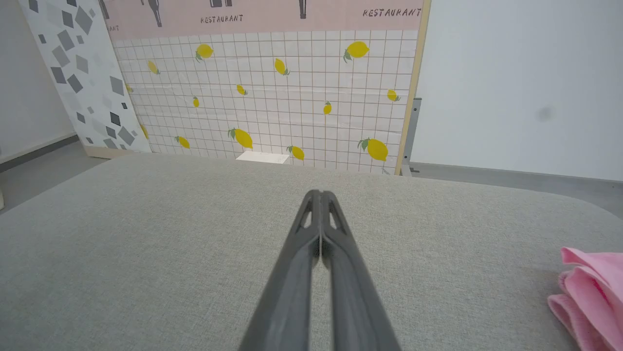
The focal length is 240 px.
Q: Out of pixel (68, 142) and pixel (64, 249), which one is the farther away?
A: pixel (68, 142)
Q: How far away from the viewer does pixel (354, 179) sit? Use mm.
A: 442 mm
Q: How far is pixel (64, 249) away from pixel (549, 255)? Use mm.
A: 611 mm
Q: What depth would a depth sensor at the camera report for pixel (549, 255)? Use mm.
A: 273 mm
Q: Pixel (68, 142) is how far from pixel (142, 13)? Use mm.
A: 1368 mm
